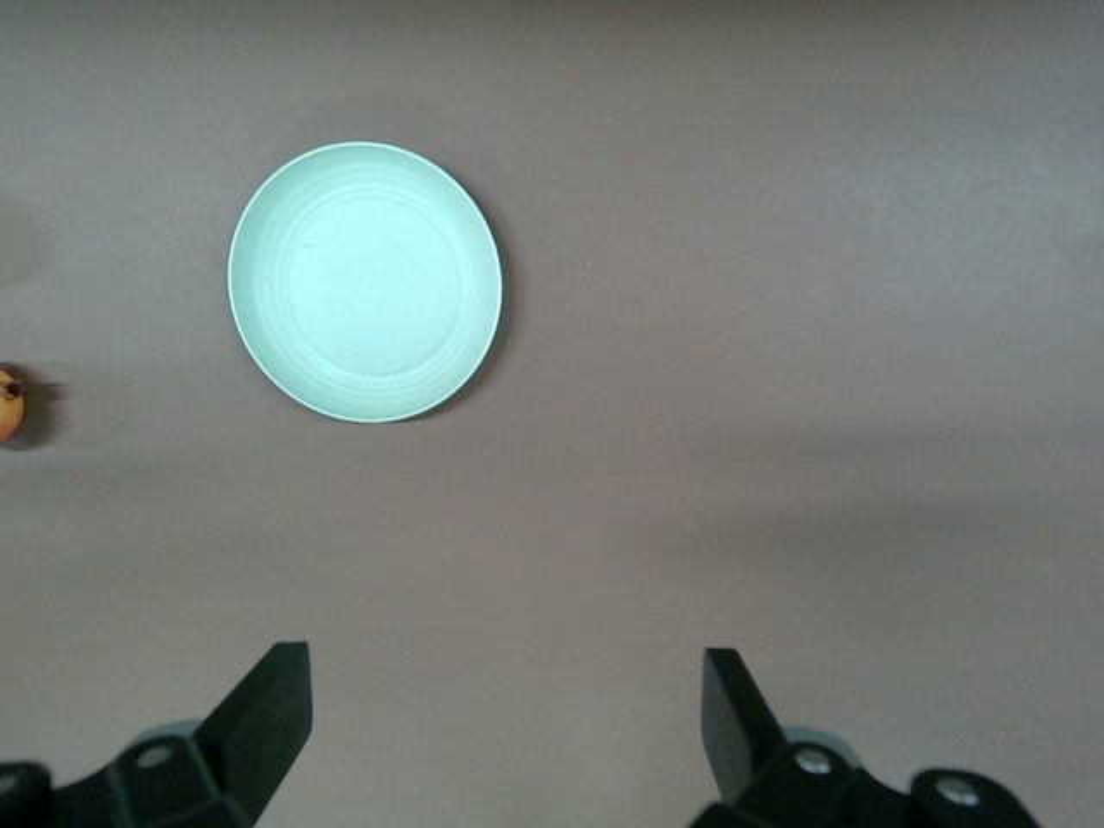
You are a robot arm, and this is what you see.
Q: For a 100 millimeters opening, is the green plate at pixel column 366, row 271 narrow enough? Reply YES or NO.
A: NO
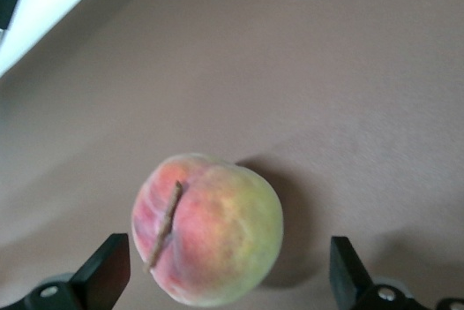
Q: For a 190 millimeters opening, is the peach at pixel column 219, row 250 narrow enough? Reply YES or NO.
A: YES
